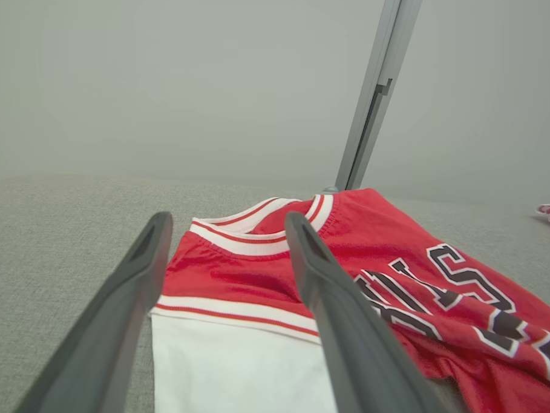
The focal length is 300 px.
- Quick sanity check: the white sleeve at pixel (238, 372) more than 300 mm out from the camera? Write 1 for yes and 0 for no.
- 0
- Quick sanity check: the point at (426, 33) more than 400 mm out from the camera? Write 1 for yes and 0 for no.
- 1
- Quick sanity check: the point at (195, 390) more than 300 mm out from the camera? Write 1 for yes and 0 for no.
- 0
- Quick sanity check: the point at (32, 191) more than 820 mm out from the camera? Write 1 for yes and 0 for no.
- 0
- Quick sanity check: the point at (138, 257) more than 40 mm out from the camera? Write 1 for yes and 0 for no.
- 1
